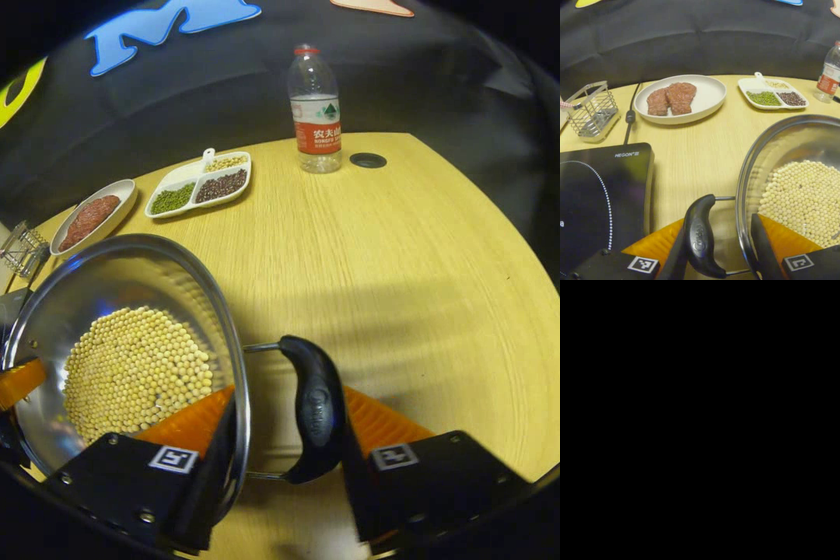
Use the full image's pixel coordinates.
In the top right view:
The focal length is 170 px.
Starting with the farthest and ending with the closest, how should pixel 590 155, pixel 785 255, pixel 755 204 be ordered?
pixel 590 155 → pixel 755 204 → pixel 785 255

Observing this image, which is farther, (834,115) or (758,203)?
(834,115)

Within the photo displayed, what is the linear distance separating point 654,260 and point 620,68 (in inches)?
22.66

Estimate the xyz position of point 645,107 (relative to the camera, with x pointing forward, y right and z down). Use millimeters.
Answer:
(360, -130, -88)

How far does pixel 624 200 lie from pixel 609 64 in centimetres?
51.4

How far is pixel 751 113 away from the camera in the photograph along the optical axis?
0.33 m

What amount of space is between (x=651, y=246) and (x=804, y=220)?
6.99 inches

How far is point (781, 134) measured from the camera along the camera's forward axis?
177 mm

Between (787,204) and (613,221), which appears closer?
(613,221)

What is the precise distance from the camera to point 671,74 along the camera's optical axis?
49.0 cm

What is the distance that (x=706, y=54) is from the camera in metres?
0.44

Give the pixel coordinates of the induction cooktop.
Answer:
(584, 202)

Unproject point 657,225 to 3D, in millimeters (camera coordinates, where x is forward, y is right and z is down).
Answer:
(174, -58, 121)

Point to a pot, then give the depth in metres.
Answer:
(825, 192), 0.166 metres

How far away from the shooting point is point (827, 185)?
17.3 centimetres

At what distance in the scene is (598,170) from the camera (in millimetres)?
180

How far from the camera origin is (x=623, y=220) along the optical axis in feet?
0.43

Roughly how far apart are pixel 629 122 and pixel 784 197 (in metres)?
0.29

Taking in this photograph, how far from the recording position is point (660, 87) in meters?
0.42
